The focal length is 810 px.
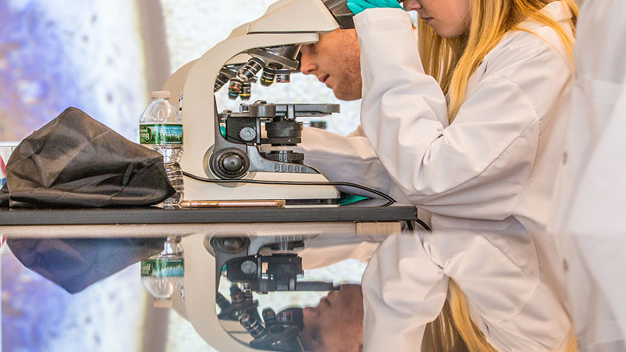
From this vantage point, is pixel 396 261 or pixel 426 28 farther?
pixel 426 28

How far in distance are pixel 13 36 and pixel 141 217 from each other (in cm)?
238

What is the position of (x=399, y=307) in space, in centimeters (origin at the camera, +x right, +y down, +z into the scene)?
(7, 10, 62)

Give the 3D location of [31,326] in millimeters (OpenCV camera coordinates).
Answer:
(-201, 108, 568)

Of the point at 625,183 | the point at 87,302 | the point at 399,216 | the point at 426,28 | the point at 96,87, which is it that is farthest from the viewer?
the point at 96,87

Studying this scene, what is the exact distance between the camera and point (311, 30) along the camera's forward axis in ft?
5.93

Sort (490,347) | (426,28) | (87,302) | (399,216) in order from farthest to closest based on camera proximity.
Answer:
(426,28), (399,216), (87,302), (490,347)

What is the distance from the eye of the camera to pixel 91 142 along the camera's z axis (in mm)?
1681

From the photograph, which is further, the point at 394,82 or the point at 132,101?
the point at 132,101

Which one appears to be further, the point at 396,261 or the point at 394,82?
the point at 394,82

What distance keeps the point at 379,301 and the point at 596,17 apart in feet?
1.96

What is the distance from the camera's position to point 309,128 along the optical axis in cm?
227

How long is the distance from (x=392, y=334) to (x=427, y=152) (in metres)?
1.21

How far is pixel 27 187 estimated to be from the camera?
5.48ft

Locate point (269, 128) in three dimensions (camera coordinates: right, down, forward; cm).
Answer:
(-10, -11, 189)

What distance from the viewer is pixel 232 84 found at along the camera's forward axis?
2.02 m

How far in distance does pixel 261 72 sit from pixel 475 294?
4.36ft

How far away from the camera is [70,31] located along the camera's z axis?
11.8 feet

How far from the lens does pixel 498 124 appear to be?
5.52 ft

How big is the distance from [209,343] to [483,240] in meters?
0.78

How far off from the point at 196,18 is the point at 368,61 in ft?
6.57

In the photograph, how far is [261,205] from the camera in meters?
1.83

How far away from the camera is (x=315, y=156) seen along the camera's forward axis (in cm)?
210
